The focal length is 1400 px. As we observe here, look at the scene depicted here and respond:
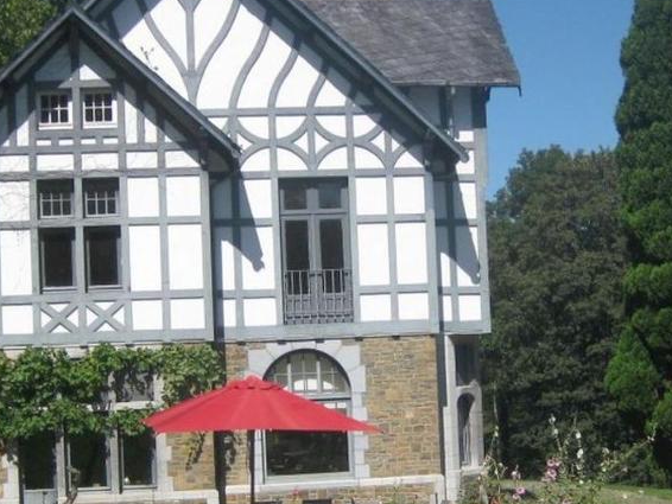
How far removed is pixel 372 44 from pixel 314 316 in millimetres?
5855

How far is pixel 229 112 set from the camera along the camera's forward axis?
23.0 meters

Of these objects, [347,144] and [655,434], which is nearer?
[347,144]

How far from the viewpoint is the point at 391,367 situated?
22588mm

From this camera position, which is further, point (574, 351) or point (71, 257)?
point (574, 351)

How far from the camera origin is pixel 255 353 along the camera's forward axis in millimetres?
22467

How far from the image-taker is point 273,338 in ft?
73.8

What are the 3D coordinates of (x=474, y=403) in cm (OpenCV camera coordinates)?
(248, 273, 2499)

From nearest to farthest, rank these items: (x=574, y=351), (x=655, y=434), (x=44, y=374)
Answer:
(x=44, y=374)
(x=655, y=434)
(x=574, y=351)

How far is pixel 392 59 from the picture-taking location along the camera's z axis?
25.2 meters

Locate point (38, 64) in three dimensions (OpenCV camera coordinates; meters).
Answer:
(-4.52, -2.84, 21.76)

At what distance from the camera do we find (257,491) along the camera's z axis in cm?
2195

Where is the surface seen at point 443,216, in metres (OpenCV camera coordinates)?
(1.86, -0.61, 24.19)

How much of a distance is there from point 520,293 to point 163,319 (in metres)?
24.0

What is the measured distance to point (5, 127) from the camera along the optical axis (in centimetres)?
2170

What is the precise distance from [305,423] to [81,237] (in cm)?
631

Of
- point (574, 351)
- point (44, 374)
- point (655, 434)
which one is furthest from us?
point (574, 351)

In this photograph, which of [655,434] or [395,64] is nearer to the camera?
[395,64]

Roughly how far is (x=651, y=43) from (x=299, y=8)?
1145cm

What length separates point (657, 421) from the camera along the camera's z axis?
2965 cm

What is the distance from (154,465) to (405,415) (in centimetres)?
403

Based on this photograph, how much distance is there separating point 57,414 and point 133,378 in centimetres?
127

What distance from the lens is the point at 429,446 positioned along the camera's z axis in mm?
22321
